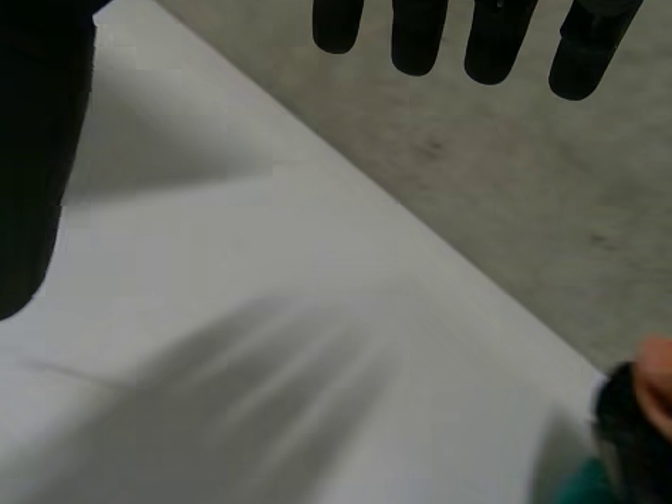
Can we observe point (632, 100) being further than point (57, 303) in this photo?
Yes

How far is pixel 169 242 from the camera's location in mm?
317

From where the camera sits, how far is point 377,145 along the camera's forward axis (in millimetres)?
677

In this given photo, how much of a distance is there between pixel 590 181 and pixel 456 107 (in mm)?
162

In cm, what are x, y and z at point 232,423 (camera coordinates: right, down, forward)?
(-4.5, 7.5, 24.0)

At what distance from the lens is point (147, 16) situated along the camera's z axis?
658mm

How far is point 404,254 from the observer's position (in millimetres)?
536

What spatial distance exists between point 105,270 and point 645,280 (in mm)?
549

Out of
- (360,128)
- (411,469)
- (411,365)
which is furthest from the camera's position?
(360,128)

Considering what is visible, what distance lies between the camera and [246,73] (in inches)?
28.38

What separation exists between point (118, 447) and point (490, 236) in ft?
1.726

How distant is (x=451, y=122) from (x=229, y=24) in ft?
1.021

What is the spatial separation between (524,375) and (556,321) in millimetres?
184

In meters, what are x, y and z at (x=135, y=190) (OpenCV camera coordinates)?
(-0.122, -0.037, 0.337)

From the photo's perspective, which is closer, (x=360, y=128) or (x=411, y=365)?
(x=411, y=365)

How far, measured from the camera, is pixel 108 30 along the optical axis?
53.6cm

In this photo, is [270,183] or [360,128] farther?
[360,128]

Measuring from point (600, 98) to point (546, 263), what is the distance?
180 millimetres

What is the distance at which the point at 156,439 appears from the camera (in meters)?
0.211

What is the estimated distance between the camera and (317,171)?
0.582 meters

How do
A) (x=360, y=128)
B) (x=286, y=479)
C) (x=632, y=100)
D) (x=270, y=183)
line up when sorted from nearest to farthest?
1. (x=286, y=479)
2. (x=270, y=183)
3. (x=632, y=100)
4. (x=360, y=128)

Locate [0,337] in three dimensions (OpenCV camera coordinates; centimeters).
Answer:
(-12.7, 3.2, 20.5)

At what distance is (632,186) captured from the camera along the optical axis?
23.04 inches
